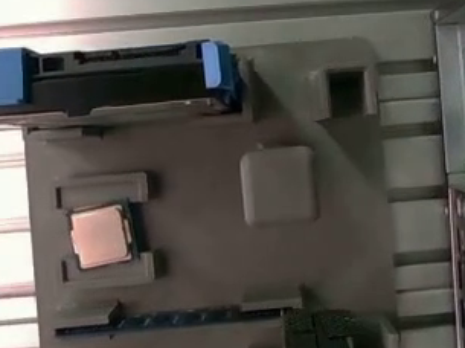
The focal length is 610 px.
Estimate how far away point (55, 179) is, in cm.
36.4
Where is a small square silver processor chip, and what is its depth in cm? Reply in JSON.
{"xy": [101, 234], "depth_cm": 35.3}
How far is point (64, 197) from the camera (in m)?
0.358
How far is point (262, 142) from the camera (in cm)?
37.1
